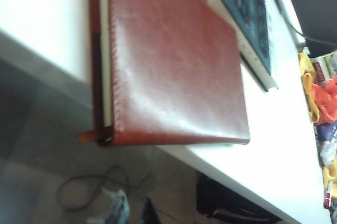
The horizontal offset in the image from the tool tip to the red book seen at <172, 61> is 0.018 metres right.
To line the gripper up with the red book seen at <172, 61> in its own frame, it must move 0.010 metres up.
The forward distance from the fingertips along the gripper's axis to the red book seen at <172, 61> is 0.126 metres.
